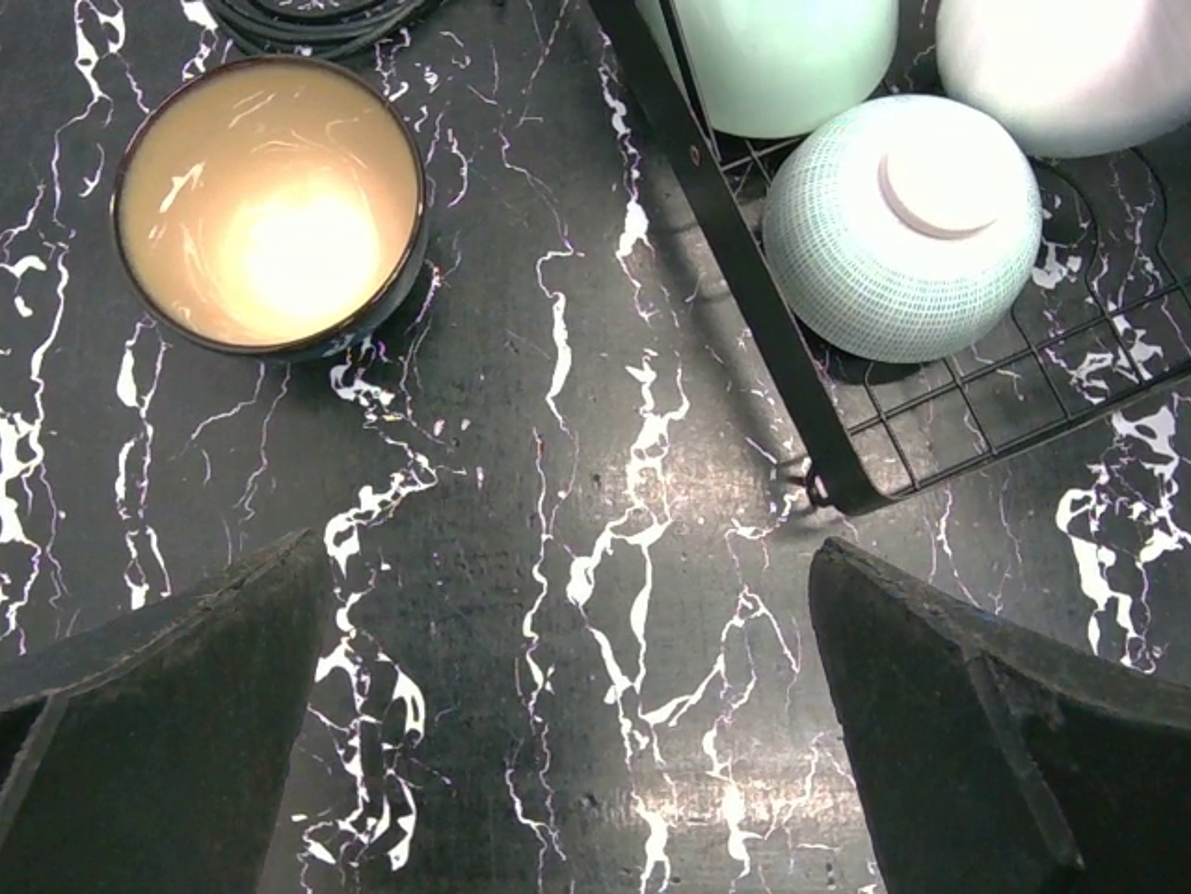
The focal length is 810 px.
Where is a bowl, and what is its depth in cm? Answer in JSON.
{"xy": [268, 187], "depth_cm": 31.0}
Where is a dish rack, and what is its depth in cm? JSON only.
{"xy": [1119, 325], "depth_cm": 36.1}
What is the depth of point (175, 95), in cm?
31.5
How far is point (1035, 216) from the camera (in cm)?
29.7
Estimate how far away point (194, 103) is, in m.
0.316
